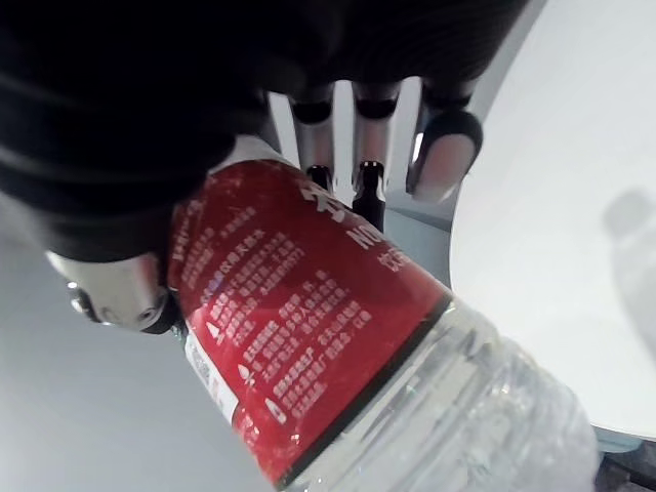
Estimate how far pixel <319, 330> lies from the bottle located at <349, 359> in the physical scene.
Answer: 0.3 inches
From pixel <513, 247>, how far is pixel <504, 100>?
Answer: 9.4 inches
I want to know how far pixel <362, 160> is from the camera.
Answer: 5.3 inches
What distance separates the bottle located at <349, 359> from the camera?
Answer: 2.4 inches
